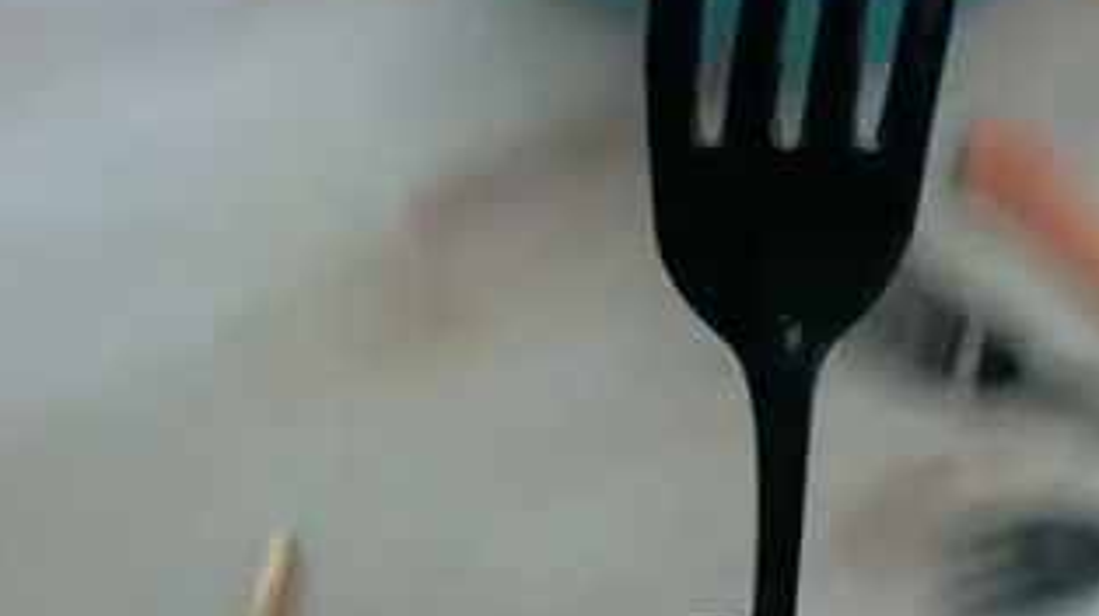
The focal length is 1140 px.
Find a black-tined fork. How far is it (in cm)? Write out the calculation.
Pixel: (782, 218)
Edge pixels: (656, 200), (903, 245)
Apparent size = sqrt((903 - 656)**2 + (245 - 200)**2) = 251 px
True size ~ 2.4 cm
Distance from the camera = focal length * true size / apparent size = 1140 * 2.4 / 251 = 10.9 cm
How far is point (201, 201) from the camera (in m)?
0.239
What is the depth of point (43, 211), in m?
0.231
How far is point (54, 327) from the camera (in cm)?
22.7
